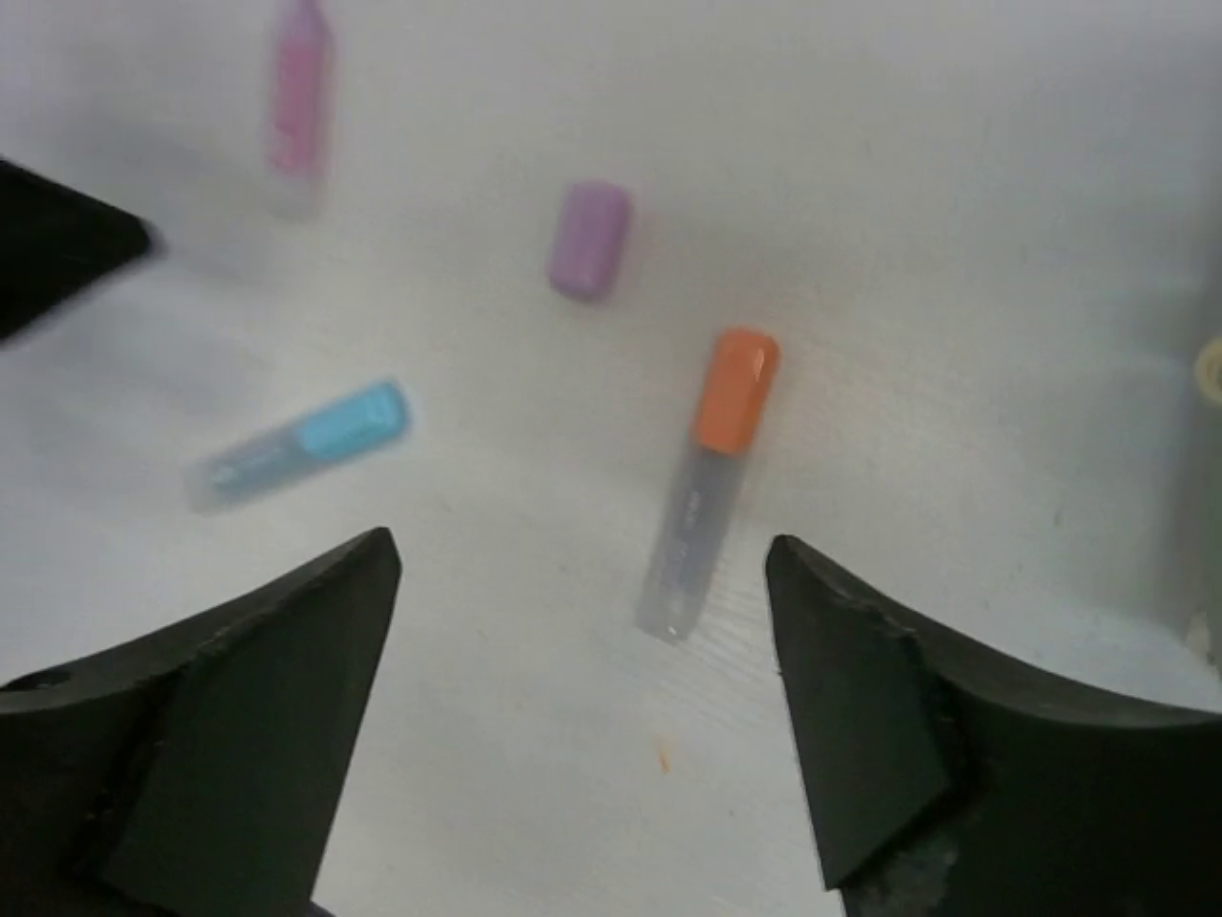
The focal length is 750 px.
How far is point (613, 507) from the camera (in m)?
0.30
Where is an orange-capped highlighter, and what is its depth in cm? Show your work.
Location: (745, 362)
Opposite edges: (659, 636), (754, 331)
Apparent size = √((754 − 659)² + (636 − 331)²) = 319 px
Physical size ≈ 12.4 cm
Distance from the camera = focal length × physical size / apparent size = 750 × 12.4 / 319 = 29.2 cm
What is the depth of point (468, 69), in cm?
31.5
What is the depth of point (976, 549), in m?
0.27
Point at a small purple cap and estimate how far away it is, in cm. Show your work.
Location: (596, 214)
Opposite edges: (575, 298), (604, 182)
Apparent size = √((604 − 575)² + (298 − 182)²) = 120 px
Physical size ≈ 4.5 cm
Distance from the camera = focal length × physical size / apparent size = 750 × 4.5 / 120 = 28.1 cm
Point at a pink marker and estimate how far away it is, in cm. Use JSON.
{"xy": [302, 37], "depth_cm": 32.6}
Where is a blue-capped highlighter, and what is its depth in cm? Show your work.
Location: (371, 419)
Opposite edges: (288, 424), (309, 474)
Apparent size = √((309 − 288)² + (474 − 424)²) = 54 px
Physical size ≈ 2.4 cm
Distance from the camera = focal length × physical size / apparent size = 750 × 2.4 / 54 = 33.3 cm
